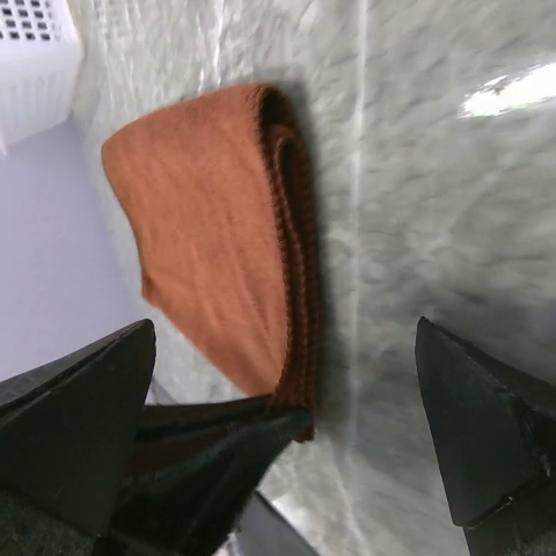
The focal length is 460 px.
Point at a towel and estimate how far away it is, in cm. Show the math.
Location: (210, 176)
Opposite edges: (187, 101), (280, 406)
Span in pixels = √((280 − 187)² + (406 − 101)²) = 319 px
True span ≈ 16.2 cm
Distance from the camera = focal length × true span ÷ span in pixels = 460 × 16.2 ÷ 319 = 23.4 cm
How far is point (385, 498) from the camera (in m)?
0.206
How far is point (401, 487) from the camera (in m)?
0.191
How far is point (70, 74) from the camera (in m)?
0.509
